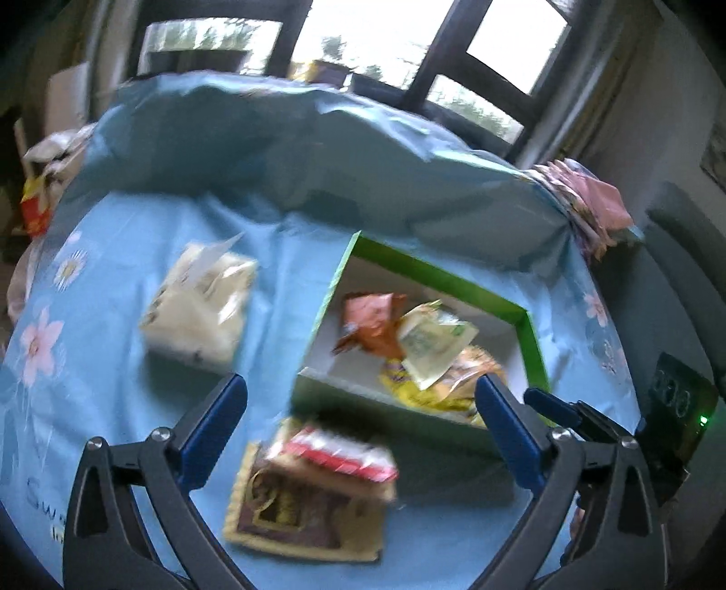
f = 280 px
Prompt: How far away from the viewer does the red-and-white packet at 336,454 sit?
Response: 15.8cm

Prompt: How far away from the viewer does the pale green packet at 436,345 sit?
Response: 27.9cm

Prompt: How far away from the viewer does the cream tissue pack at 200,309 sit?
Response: 19.8cm

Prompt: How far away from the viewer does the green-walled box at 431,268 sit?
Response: 34.1cm

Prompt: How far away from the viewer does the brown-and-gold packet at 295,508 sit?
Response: 15.6cm

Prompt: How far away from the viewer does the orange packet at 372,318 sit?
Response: 27.7cm

